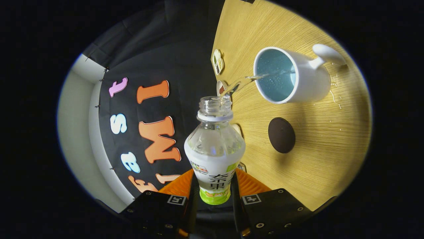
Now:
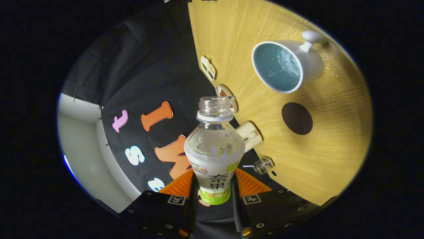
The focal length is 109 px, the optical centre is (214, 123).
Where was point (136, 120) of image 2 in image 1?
[133, 90]
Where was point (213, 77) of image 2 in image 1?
[219, 71]
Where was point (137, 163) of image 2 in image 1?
[118, 132]
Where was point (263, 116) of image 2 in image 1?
[251, 123]
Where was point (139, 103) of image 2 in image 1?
[142, 76]
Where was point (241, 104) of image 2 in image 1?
[236, 105]
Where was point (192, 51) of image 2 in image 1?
[209, 42]
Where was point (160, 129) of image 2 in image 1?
[151, 105]
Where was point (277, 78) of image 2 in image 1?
[273, 88]
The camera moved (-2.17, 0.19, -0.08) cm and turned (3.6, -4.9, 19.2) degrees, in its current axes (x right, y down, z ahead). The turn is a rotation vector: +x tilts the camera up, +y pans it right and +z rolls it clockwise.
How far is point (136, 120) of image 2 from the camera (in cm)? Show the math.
Same point in image 1: (133, 90)
Lens distortion: too large to triangulate
Depth by eye ≈ 79.3 cm
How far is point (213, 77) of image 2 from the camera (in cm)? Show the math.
Same point in image 1: (219, 71)
Lens distortion: too large to triangulate
Depth by eye ≈ 54.0 cm
